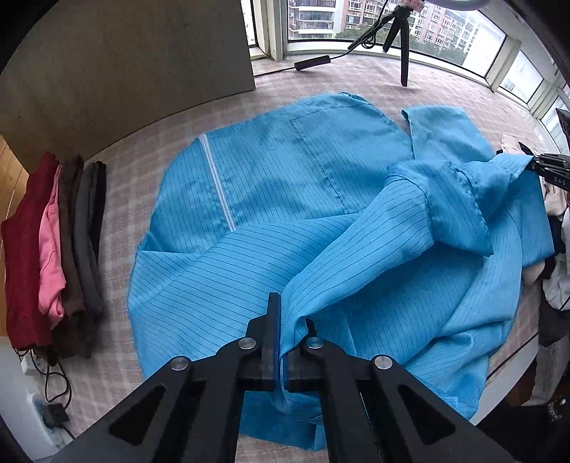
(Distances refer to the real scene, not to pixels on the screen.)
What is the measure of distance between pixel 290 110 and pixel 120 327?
36.7 cm

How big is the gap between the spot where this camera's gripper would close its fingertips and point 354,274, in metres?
0.05

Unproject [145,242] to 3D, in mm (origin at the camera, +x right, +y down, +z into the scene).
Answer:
(-150, 3, 208)

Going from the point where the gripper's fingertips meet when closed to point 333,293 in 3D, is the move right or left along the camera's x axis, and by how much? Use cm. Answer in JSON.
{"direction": "right", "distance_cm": 2.6}

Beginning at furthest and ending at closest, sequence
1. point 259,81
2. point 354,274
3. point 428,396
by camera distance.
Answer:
1. point 259,81
2. point 354,274
3. point 428,396

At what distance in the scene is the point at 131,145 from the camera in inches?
11.66

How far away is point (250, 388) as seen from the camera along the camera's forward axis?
0.07m

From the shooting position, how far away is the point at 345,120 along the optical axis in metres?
0.26

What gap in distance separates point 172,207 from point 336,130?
22.2 cm

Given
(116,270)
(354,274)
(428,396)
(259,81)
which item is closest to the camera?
(428,396)

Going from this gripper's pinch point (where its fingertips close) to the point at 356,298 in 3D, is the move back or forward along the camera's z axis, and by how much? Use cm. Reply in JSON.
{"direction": "forward", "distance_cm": 3.1}

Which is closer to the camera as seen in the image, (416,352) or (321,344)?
(321,344)

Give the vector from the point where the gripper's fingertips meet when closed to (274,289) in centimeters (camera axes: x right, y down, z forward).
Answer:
(-0.5, -0.1, 1.7)

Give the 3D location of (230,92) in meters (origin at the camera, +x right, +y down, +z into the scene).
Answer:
(-0.086, -0.249, 0.303)

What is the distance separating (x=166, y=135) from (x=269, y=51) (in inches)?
11.43

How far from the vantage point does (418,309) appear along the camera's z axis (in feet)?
0.52

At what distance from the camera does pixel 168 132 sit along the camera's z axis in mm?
298

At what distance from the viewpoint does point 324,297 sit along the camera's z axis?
10.4 cm

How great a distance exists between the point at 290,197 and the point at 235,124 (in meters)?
0.14

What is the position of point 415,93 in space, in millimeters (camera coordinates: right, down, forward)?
(289, -316, 328)

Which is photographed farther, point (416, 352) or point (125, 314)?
point (125, 314)

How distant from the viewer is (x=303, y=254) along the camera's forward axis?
16.0cm

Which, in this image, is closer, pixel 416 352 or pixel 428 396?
pixel 428 396

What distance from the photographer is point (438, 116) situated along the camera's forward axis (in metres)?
0.27

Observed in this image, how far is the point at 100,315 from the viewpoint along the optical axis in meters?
0.21

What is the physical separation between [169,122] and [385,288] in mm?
399
